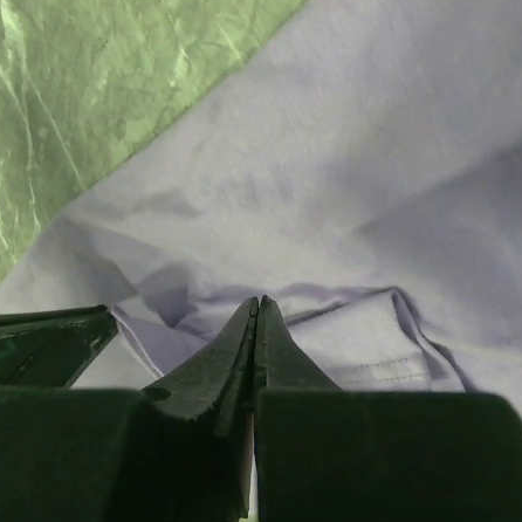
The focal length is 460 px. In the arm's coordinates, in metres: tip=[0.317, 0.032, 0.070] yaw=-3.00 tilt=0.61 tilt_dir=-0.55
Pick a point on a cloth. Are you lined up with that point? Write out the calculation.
Cloth: pixel (413, 172)
Where the gripper would land if lowered straight down: (313, 255)
Gap right in the picture: about 0.032 m
Gap up in the picture: about 0.037 m
Picture right, in the arm's axes = (cos(yaw), sin(yaw)) = (cos(-3.00), sin(-3.00)) = (-0.990, -0.141)
Picture up, in the arm's axes = (-sin(yaw), cos(yaw)) = (0.141, -0.990)
Move = gap right * picture right + gap up * picture up = 0.032 * (-0.990, -0.141) + 0.037 * (0.141, -0.990) = (-0.026, -0.041) m
Goal = tip + move = (0.317, 0.032) + (-0.026, -0.041) = (0.291, -0.009) m
Length of the move = sqrt((-0.026)^2 + (-0.041)^2) = 0.049 m
Lined up (within 0.02 m)? 0.049 >= 0.02, so no
